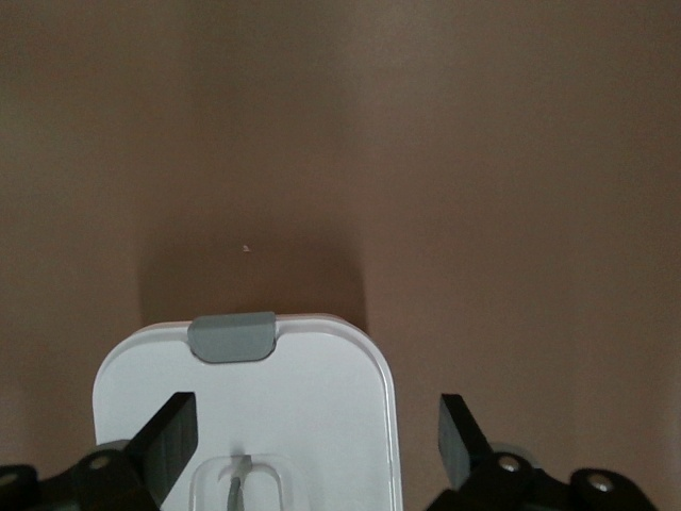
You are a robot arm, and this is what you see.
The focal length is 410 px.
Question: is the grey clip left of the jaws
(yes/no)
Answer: Yes.

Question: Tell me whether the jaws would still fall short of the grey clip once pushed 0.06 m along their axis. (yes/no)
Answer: Yes.

